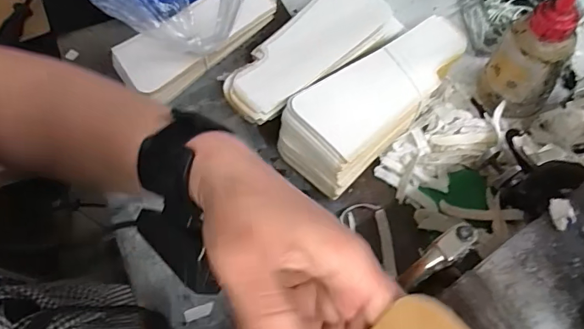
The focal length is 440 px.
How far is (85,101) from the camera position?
25.0 centimetres

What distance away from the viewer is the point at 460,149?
413mm

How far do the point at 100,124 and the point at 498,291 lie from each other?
0.236 metres

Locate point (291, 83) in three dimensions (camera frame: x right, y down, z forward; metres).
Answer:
(0.000, -0.076, 0.406)

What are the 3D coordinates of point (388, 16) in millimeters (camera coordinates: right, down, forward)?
(96, -147, 424)

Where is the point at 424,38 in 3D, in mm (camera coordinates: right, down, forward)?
(125, -119, 401)

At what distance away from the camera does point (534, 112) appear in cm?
41.4

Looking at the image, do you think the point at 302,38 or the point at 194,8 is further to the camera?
the point at 194,8

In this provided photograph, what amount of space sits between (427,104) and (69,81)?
31.4cm

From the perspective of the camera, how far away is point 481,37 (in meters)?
0.456

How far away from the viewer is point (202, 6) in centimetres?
47.1

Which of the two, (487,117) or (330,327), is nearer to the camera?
(330,327)

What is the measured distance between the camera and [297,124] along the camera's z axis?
36.9cm

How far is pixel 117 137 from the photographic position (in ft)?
0.806

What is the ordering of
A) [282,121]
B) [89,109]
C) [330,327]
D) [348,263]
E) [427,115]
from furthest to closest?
[427,115], [282,121], [89,109], [330,327], [348,263]

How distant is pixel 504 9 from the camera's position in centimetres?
46.5

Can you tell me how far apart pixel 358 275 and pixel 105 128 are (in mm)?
160

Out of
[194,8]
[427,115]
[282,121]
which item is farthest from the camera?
[194,8]

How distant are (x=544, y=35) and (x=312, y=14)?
0.694 feet

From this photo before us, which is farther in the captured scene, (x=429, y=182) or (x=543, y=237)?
(x=429, y=182)

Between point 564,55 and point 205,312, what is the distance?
36.9 cm

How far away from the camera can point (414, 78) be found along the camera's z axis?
1.269ft

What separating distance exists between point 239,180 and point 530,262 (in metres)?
0.164
